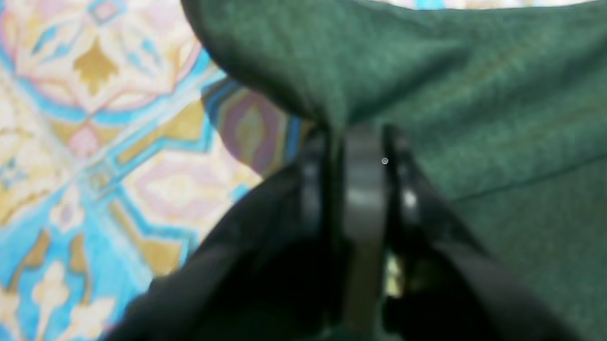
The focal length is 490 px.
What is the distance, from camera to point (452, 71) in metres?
0.163

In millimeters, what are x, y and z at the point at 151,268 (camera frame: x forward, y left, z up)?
(183, 54, -36)

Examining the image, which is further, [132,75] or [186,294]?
[132,75]

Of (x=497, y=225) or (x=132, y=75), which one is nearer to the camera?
(x=497, y=225)

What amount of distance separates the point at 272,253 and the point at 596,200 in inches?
5.24

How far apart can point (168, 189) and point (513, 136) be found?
0.417 feet

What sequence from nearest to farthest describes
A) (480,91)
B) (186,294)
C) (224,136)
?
(186,294) → (480,91) → (224,136)

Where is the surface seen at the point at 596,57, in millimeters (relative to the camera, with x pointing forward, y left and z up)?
(167, -106, 41)

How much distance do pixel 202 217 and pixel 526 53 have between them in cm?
13.0

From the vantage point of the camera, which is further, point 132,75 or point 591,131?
point 132,75

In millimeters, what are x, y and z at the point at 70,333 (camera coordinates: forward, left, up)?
(180, 82, -58)

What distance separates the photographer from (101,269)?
184 mm

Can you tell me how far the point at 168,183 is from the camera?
0.617 ft

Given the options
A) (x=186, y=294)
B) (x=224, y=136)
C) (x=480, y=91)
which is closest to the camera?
(x=186, y=294)

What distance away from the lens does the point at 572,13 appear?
0.560 feet

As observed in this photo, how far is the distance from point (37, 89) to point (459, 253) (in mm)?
180

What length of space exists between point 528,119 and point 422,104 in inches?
1.60

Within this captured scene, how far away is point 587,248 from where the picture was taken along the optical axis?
159 mm

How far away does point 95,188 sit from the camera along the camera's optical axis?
190 mm

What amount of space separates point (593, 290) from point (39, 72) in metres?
0.219

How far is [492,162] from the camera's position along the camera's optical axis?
162mm

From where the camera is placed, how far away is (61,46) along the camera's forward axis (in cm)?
20.0

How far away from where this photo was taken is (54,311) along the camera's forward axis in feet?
0.598
